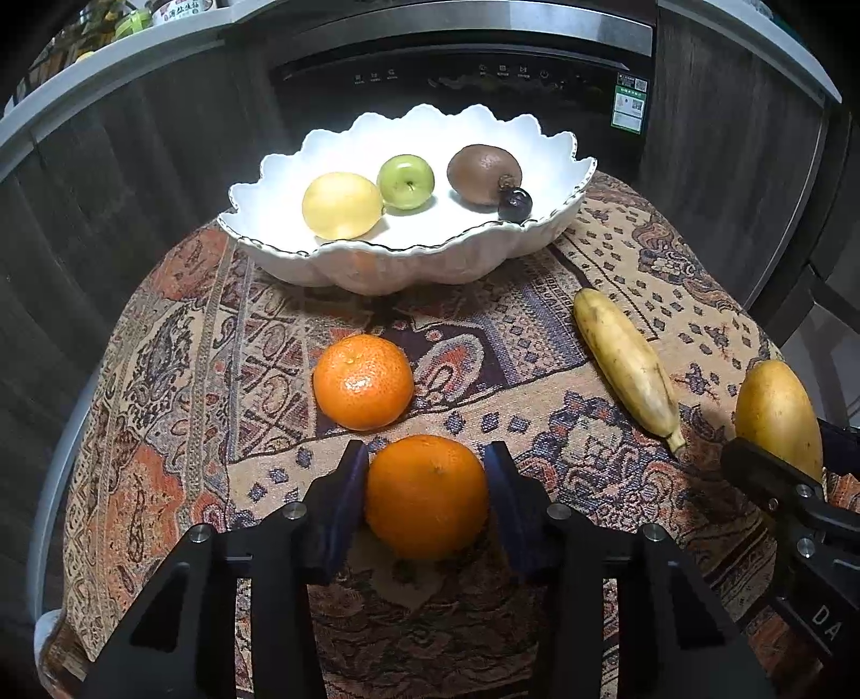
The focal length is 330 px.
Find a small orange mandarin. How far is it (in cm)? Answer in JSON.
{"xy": [363, 377], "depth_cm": 13.9}
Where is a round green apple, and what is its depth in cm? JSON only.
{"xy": [404, 180], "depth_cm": 23.1}
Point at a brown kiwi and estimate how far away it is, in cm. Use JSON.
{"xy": [479, 171], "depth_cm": 22.1}
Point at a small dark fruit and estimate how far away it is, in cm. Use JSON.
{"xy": [515, 202], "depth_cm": 21.5}
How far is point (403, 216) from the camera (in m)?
0.254
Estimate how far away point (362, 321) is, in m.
0.202
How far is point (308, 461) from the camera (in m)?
0.150
